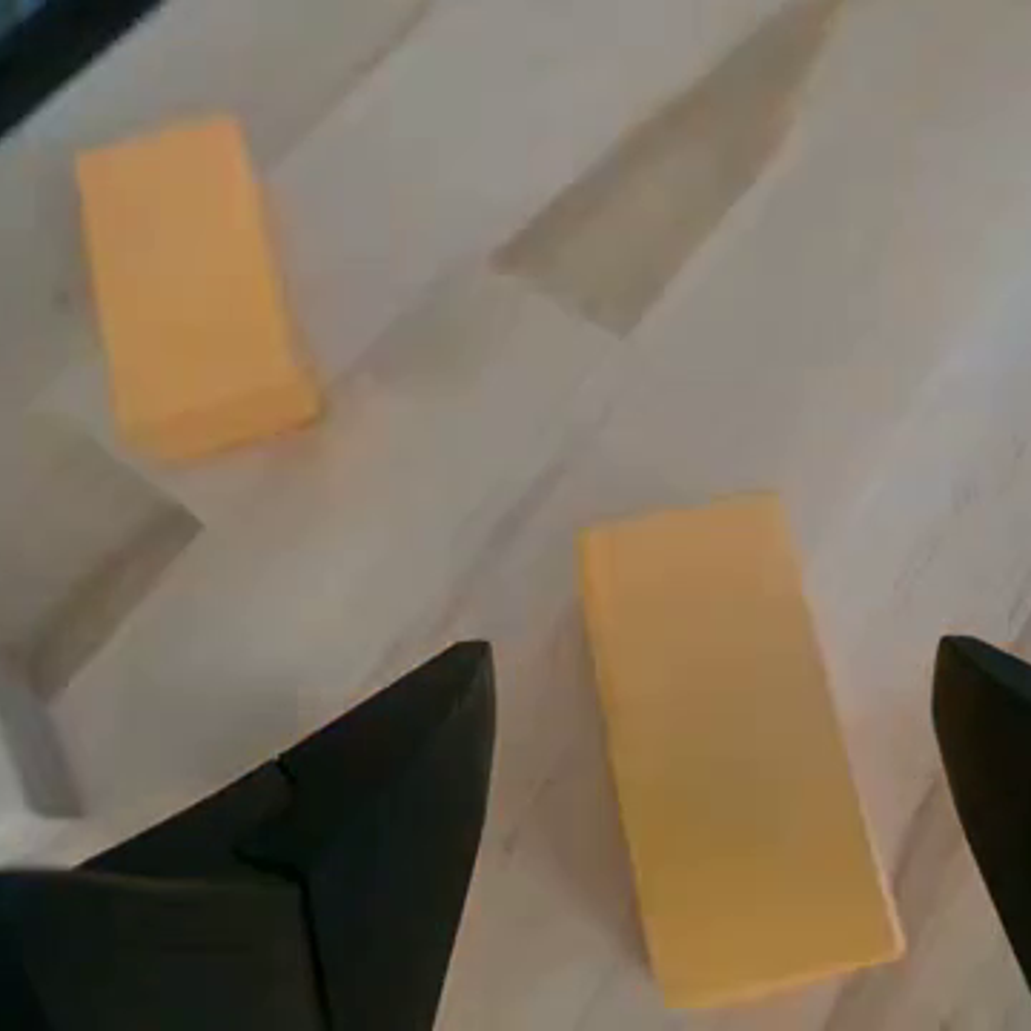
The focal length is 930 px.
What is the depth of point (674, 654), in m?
0.117
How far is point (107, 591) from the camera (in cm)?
15.0
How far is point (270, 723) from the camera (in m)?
0.142
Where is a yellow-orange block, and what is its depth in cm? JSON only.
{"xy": [725, 771], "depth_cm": 11.2}
